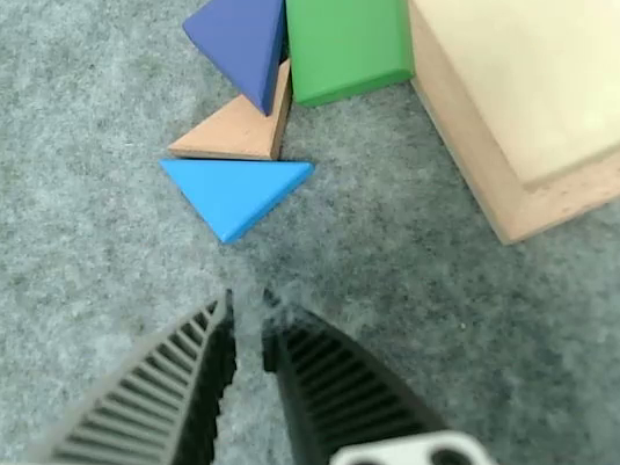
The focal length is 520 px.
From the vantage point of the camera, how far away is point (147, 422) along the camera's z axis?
8.6 cm

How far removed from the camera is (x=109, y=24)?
0.624ft

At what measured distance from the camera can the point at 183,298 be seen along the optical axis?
16.2 centimetres

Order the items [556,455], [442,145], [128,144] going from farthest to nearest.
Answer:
[128,144] > [442,145] > [556,455]

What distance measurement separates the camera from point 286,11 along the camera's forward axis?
0.531 feet

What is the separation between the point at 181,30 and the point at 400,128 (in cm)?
8.7

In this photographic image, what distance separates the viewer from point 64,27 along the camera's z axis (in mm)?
195

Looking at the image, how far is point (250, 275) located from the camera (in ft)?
0.520

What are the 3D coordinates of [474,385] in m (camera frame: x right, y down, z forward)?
(0.043, 0.040, 0.140)

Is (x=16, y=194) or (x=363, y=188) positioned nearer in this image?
(x=363, y=188)

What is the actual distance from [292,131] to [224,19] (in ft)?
0.143

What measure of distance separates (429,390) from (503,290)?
0.033 meters

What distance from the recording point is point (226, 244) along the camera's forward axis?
0.531 ft

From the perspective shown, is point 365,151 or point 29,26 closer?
point 365,151

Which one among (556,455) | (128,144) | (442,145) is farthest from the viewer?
(128,144)

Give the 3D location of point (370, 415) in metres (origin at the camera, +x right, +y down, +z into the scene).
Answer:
(0.010, 0.031, 0.090)

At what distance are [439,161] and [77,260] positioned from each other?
0.121 metres

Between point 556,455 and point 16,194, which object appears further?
point 16,194

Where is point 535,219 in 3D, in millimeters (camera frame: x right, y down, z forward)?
(58, -3, 139)

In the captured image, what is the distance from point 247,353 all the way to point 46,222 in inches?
3.37

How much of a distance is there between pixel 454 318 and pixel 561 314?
0.086ft

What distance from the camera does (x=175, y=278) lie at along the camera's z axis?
0.164 m

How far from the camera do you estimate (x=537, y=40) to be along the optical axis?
0.510 feet
